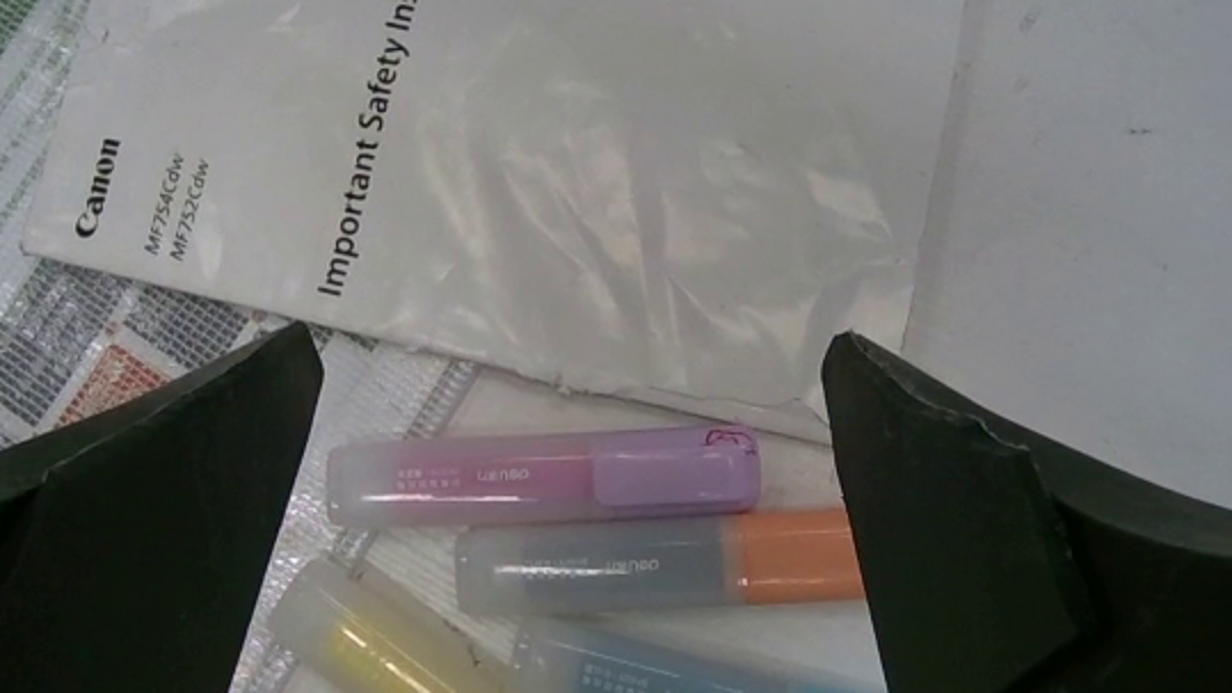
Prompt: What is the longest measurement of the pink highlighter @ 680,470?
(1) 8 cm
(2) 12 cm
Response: (2) 12 cm

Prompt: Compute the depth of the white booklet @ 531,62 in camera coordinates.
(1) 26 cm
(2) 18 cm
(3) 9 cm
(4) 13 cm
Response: (1) 26 cm

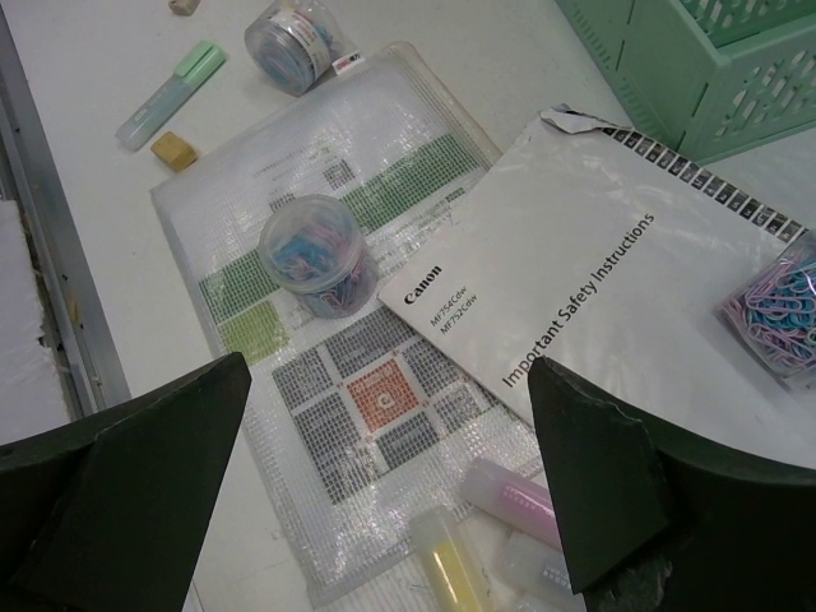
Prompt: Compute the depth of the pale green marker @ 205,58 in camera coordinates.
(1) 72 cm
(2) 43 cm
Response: (2) 43 cm

